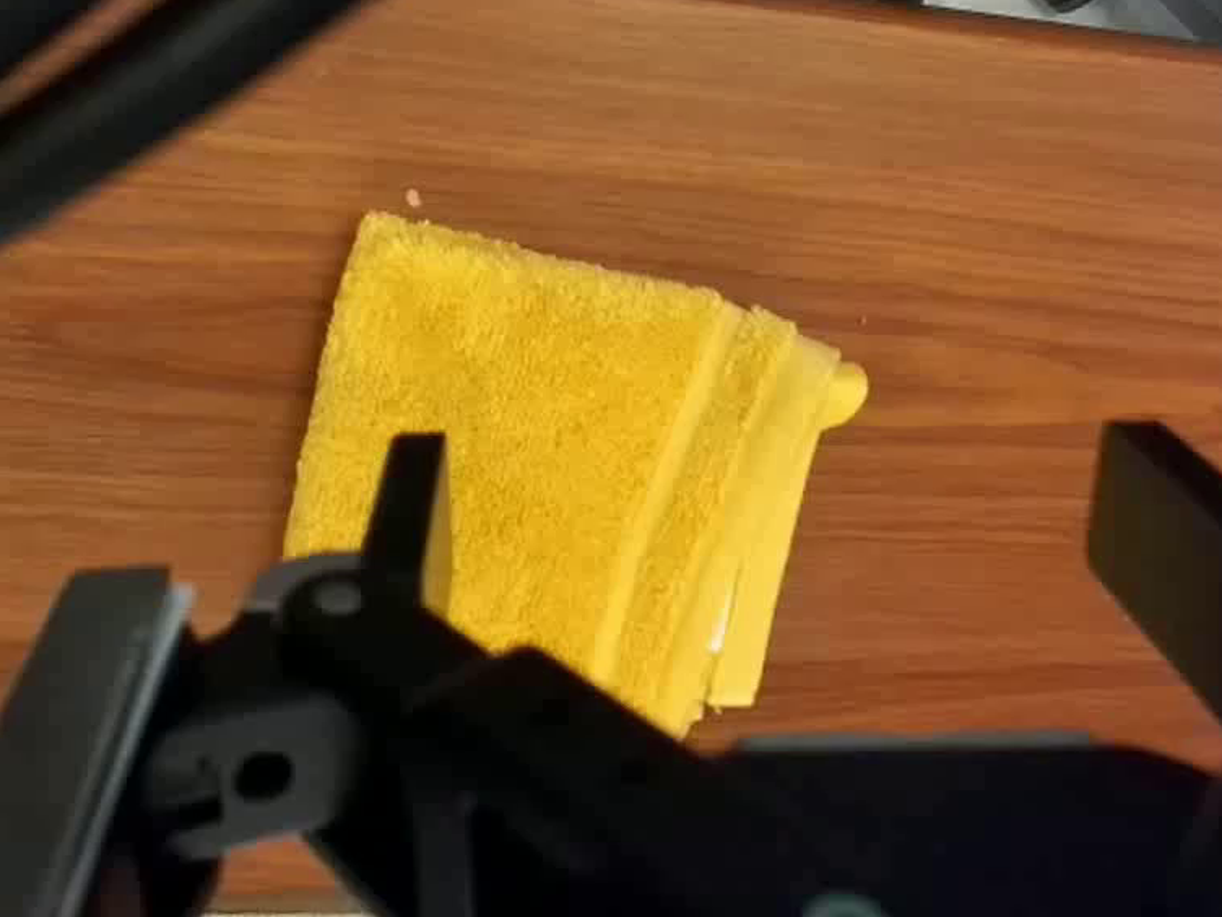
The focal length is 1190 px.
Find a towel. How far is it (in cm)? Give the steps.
Pixel: (537, 433)
Opposite edges: (318, 372), (790, 548)
Size in the image = √((790 - 318)² + (548 - 372)²) = 504 px
True size ≈ 18.0 cm
Depth = focal length · true size / size in the image = 1190 · 18.0 / 504 = 42.5 cm
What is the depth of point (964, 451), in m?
0.46
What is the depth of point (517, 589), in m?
0.42
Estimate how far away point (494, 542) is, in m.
0.41
